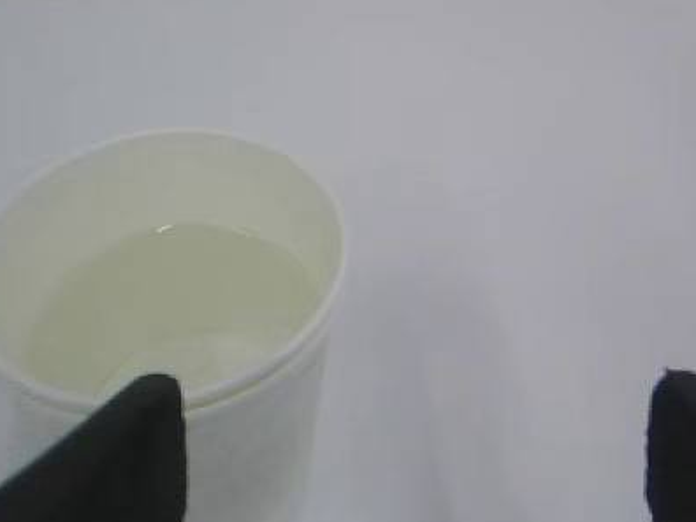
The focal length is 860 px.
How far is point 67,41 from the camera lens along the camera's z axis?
380 mm

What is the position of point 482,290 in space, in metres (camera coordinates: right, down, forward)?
(0.044, 0.010, 0.283)

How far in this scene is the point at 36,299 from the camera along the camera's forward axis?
0.186 meters

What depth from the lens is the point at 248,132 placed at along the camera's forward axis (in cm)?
34.0

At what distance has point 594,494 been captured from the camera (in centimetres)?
23.2

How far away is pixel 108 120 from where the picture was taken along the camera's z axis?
34.4 cm

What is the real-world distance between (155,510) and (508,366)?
0.559ft

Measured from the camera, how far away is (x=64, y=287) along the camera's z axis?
0.194 metres

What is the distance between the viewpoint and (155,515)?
107mm

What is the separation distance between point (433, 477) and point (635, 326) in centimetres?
8.6

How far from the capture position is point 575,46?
38.4 centimetres

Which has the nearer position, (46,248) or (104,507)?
(104,507)

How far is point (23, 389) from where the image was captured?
6.05 inches

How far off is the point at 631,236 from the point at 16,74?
0.253 meters

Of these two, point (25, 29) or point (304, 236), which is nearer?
point (304, 236)

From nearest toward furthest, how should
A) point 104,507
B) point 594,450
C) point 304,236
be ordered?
point 104,507, point 304,236, point 594,450

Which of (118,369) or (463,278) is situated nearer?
(118,369)

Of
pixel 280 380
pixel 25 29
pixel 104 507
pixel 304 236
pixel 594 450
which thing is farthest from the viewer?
pixel 25 29

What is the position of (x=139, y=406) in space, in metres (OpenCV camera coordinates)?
(-0.025, 0.017, 0.107)

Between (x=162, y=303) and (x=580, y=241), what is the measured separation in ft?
0.496

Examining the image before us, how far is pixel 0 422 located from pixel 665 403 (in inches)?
7.69

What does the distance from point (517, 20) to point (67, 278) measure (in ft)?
0.900

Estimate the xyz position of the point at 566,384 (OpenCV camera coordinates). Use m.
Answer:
(0.065, 0.037, 0.257)
